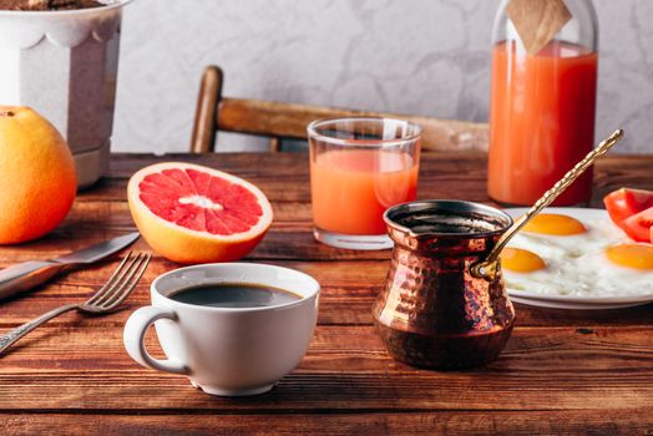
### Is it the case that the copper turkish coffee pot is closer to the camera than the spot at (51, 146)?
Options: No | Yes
Yes

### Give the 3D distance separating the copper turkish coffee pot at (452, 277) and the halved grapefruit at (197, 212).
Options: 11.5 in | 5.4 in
11.5 in

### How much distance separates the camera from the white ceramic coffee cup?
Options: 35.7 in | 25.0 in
35.7 in

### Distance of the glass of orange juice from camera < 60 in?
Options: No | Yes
Yes

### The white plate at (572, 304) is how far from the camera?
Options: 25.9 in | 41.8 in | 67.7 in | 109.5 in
41.8 in

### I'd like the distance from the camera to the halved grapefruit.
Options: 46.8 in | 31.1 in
46.8 in

